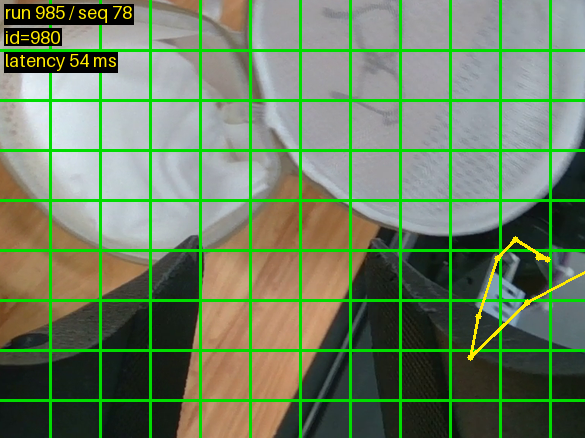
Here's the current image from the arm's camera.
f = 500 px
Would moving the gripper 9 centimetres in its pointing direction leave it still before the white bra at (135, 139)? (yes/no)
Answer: Yes
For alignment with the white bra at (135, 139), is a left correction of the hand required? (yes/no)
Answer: Yes
